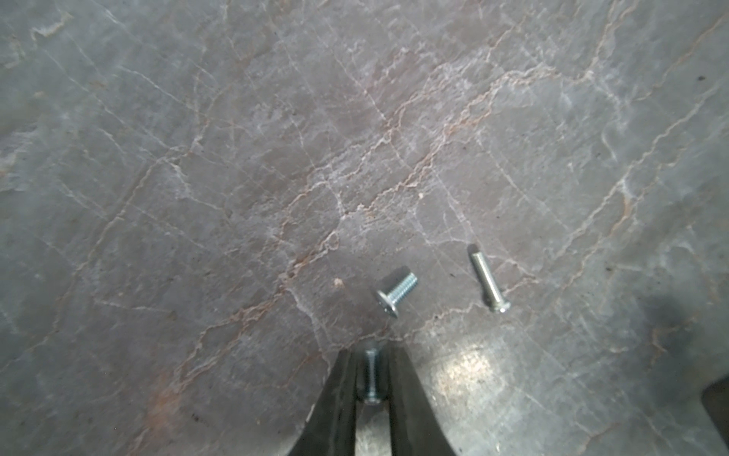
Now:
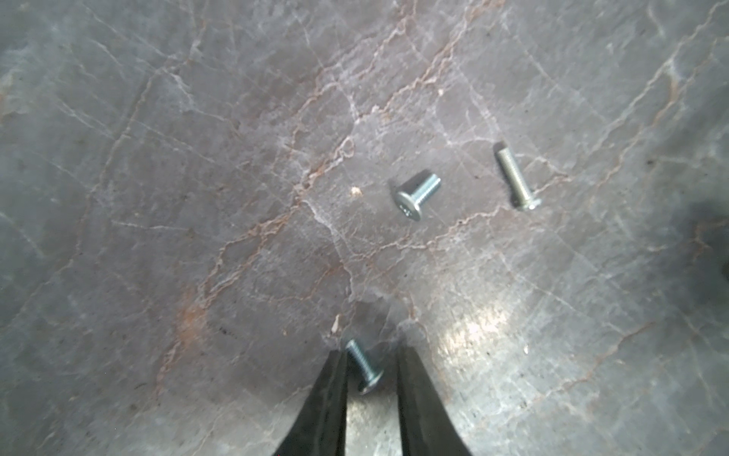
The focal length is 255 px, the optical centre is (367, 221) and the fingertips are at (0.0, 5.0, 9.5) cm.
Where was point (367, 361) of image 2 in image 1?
out of view
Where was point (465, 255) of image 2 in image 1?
[440, 349]
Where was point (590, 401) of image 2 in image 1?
out of view
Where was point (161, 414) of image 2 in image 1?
out of view
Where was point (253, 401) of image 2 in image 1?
out of view
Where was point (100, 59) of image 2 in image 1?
[105, 146]
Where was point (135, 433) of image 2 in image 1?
out of view
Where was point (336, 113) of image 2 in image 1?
[324, 209]
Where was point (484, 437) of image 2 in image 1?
out of view
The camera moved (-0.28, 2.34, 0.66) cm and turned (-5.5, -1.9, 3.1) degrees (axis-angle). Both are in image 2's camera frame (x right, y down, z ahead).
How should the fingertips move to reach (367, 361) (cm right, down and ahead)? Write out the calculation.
Match in image 1: out of view, so can't triangulate
Depth ≈ 9.7 cm
Right of the camera ≈ 0.0 cm
Down from the camera ≈ 5.0 cm
From the fingertips = (right, down, depth) - fingertips = (0.0, 5.0, 9.7) - (0.0, 5.0, 9.5) = (0.0, 0.0, 0.2) cm
Between the fingers? yes
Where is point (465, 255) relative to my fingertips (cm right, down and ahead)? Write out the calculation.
Match in image 1: (440, 349)
Lens distortion: small, but non-square pixels can throw off triangulation
Depth ≈ 9.4 cm
Right of the camera = (x - centre x) · depth / focal length = (465 - 367) · 9.4 / 255 = 3.6 cm
Down from the camera = (y - centre y) · depth / focal length = (255 - 221) · 9.4 / 255 = 1.3 cm
From the fingertips = (right, down, depth) - fingertips = (3.6, 1.3, 9.4) - (0.0, 5.0, 9.5) = (3.6, -3.7, -0.1) cm
Between the fingers? no
